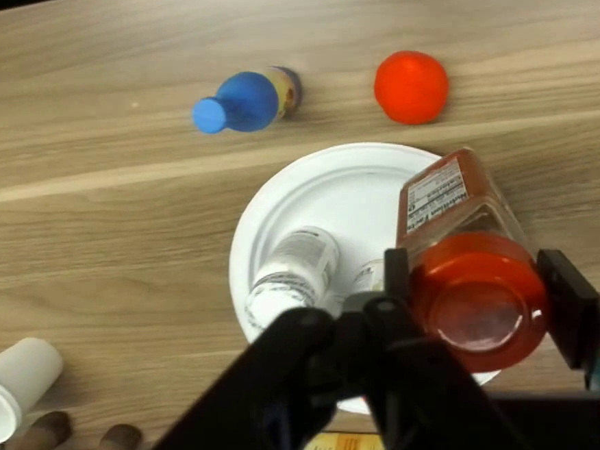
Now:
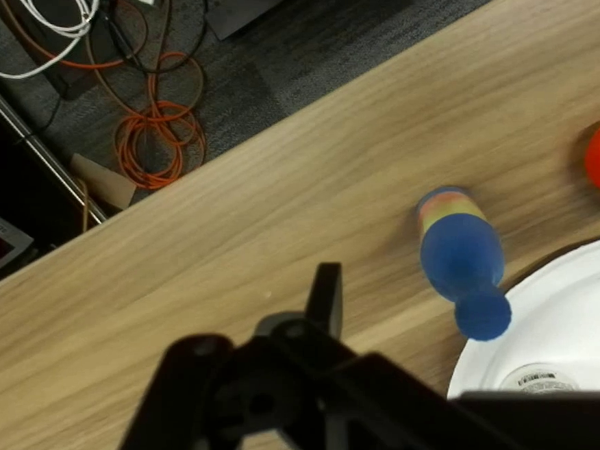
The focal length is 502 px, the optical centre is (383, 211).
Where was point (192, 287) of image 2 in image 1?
[82, 79]
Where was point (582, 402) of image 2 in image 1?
on the gripper
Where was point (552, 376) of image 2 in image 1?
[318, 235]
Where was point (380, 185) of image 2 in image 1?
[237, 49]
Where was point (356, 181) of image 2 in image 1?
[220, 40]
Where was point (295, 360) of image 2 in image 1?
on the gripper
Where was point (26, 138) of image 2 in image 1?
out of view
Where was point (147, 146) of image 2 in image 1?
hidden
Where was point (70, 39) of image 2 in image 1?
out of view
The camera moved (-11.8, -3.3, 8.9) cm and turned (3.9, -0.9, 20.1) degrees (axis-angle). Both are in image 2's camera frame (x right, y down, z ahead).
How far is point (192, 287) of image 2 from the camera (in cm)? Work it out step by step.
In image 1: (82, 79)
Lens distortion: small
With the camera's turn undone = (82, 79) rotated by (-3.9, 0.9, -20.1) degrees = (74, 223)
Disparity in x = 74 − 192 = -118 px
Pixels from centre = 74 − 383 = -309 px
Depth = (focal length × move right − pixels from centre × move ahead) ÷ disparity = (502 × (-11.8) − (-309) × 8.9) ÷ (-118) = (-5923.6 − (-2750.1)) ÷ (-118) = -3173.5 ÷ (-118) = 26.9 cm
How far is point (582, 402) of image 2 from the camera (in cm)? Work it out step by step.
In image 1: it moves with the camera, so can't triangulate
Depth by eye ≈ 9.5 cm
